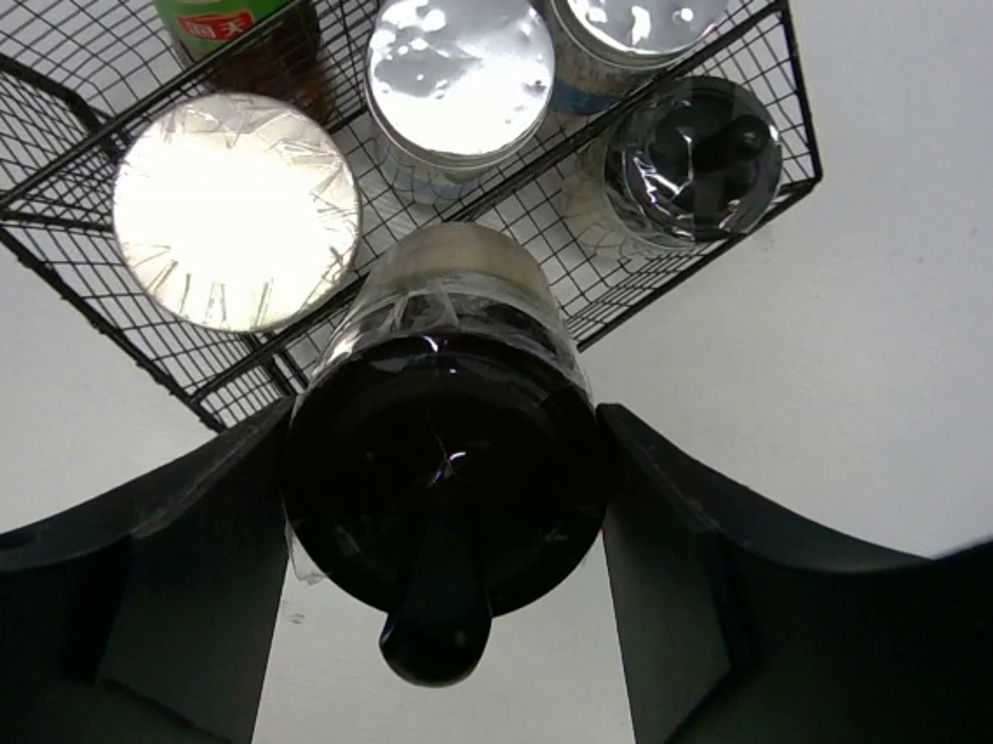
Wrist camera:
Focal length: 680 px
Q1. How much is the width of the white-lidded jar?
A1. Probably around 65 millimetres.

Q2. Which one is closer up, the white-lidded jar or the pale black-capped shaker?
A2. Closer: the pale black-capped shaker

